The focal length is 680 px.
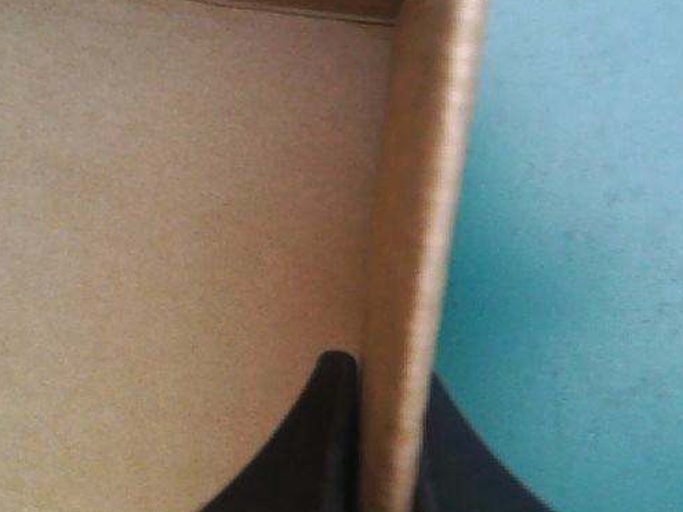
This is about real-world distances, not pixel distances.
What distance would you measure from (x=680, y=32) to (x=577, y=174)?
0.131ft

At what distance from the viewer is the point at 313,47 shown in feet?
0.52

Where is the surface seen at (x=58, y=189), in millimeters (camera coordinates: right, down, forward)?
(-72, -17, 178)

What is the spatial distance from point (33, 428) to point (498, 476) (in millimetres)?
155

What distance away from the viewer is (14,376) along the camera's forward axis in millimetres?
193

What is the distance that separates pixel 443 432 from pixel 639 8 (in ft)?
0.39

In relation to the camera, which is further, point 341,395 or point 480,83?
point 480,83

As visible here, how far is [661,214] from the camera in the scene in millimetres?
164

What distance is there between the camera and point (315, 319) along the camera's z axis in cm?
17.6

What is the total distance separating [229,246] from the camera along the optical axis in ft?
0.57

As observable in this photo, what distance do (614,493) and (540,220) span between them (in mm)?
74

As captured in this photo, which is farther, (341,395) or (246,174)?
(246,174)

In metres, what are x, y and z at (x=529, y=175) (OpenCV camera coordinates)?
(0.047, -0.020, 0.168)

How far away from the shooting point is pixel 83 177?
0.18m

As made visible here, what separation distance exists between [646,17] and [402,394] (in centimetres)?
11.7

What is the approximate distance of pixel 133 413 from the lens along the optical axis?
0.621ft

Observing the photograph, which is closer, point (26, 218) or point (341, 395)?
point (341, 395)

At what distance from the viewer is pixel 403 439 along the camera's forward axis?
0.09 metres

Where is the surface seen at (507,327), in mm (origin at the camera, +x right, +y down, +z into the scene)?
(43, 18, 176)

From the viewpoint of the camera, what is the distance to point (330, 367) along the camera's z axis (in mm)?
111

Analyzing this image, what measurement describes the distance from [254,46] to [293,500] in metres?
0.12
